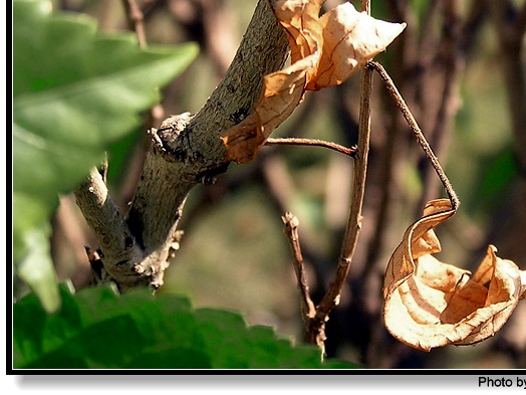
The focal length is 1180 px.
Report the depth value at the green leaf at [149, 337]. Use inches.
11.3
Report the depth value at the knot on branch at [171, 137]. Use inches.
11.2
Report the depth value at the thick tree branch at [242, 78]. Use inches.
10.7
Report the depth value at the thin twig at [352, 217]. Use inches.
11.4
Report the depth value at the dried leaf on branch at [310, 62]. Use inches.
9.9
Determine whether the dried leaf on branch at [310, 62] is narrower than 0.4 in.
Nope
